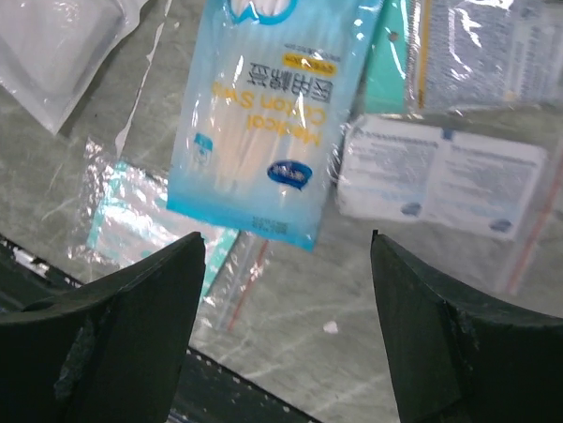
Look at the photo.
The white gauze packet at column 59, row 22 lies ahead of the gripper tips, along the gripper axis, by one hundred fourteen millimetres.
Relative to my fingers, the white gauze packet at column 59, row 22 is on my left.
